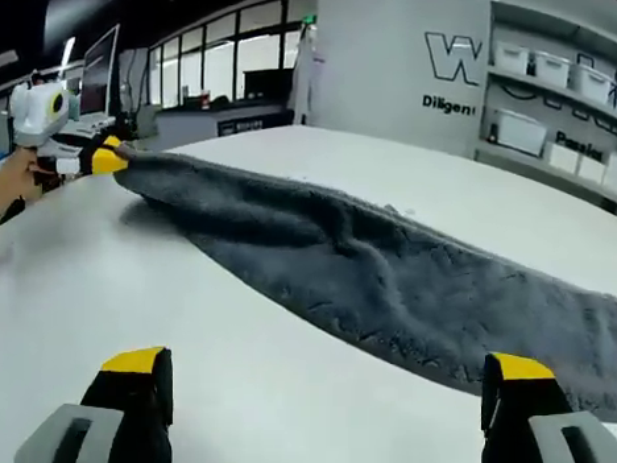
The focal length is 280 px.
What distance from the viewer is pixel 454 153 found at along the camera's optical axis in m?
2.224

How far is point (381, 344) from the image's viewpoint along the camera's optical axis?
7.01 inches

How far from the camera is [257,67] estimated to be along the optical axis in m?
3.679

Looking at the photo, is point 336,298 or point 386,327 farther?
point 336,298

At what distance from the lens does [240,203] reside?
1.011 ft

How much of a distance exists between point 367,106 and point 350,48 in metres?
0.638

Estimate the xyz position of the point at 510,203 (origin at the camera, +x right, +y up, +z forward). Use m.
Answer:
(0.416, 0.057, 0.464)

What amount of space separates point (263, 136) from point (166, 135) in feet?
7.423

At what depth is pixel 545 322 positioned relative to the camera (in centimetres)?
17.3

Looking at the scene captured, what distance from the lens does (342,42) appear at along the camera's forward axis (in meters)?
2.304

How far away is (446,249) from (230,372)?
0.224 m

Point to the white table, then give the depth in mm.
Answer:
[214, 428], 126 mm

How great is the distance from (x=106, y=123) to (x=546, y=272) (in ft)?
2.915

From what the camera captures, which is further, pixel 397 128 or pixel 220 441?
pixel 397 128

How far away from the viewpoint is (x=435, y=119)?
2.214 meters

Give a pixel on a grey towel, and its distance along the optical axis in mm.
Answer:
(385, 276), 230 mm

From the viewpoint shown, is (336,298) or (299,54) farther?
(299,54)

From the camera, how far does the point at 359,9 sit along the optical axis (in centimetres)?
206.9

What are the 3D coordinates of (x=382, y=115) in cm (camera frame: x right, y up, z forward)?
(70.8, 111.8, 245.2)
